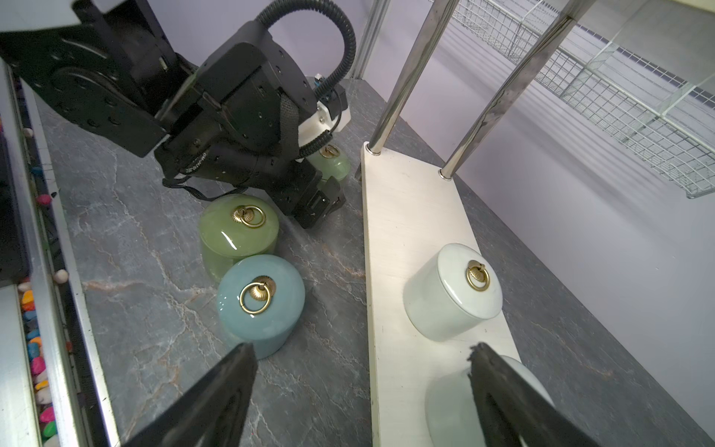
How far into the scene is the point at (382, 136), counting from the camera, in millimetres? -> Maybe 412 mm.
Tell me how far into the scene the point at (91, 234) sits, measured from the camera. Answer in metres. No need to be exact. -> Depth: 0.27 m.
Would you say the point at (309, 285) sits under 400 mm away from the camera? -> Yes
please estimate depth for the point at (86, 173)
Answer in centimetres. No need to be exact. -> 30 cm.
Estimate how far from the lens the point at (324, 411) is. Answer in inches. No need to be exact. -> Approximately 10 in.
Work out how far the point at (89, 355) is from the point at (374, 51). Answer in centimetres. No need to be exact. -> About 84 cm.
